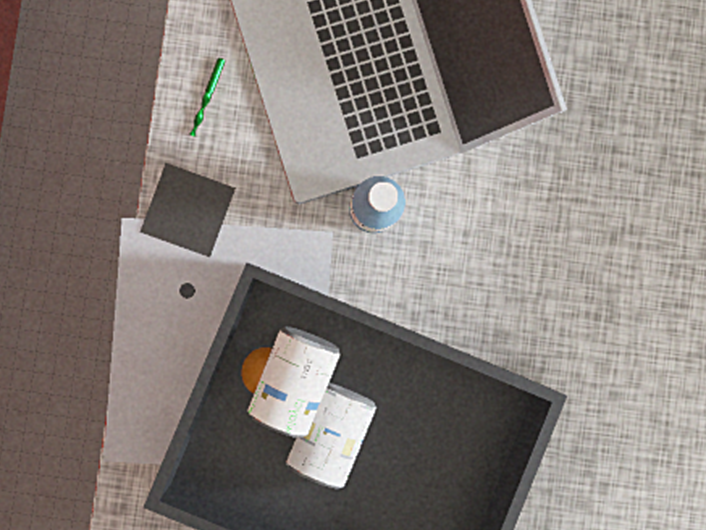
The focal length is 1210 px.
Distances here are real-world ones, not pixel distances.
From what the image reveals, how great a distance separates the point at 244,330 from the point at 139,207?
0.20m

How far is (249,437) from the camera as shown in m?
1.50

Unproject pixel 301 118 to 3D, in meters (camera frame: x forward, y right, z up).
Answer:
(1.506, -0.064, 0.182)

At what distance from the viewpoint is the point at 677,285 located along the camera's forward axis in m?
1.53

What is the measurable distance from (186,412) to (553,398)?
420 millimetres

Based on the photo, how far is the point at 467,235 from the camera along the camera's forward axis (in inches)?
59.94

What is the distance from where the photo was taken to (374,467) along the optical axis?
1.51 m

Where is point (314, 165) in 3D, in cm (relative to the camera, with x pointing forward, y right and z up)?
(150.6, -4.8, 12.3)

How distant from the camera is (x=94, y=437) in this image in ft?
7.05

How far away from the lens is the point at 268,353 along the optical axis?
1.46 m

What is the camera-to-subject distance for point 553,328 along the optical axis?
1524 mm

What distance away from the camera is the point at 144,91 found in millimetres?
2161

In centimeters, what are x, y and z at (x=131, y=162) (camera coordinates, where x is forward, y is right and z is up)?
(215.8, -39.3, 18.2)

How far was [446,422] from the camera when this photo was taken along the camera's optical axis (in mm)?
1513
